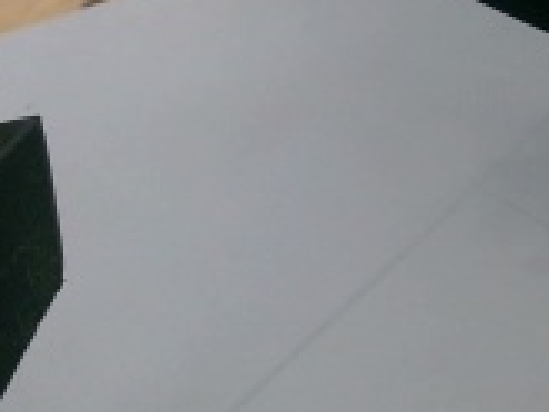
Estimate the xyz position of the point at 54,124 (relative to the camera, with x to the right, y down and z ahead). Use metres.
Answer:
(-0.122, -0.045, 0.408)

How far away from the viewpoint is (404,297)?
0.347 metres

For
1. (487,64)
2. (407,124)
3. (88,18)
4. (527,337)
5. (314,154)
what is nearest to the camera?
(527,337)

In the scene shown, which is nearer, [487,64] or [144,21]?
[144,21]

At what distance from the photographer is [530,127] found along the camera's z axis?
1.608ft

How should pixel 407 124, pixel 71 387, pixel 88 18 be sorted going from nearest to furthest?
1. pixel 71 387
2. pixel 407 124
3. pixel 88 18

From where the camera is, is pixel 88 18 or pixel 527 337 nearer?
pixel 527 337

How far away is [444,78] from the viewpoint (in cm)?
52.7

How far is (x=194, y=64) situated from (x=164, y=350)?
237 mm

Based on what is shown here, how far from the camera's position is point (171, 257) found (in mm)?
344

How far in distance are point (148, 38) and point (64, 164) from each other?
0.148 metres

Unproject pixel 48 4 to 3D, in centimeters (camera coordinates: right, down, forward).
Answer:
(-17.2, -15.4, 55.9)

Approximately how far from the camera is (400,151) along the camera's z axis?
44.4cm

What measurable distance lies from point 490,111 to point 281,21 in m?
0.172

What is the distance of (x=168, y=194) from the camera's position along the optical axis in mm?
379

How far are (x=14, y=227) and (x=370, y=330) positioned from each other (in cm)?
25.8

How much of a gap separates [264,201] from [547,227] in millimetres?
165

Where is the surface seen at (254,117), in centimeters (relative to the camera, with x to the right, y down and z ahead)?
(-1.2, -5.4, 44.6)

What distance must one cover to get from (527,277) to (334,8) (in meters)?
0.302

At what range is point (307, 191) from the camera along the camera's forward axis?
39.8cm

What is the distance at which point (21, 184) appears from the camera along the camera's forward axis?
0.090 m

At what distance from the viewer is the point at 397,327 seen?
33.2 cm

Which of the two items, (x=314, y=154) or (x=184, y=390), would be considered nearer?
(x=184, y=390)
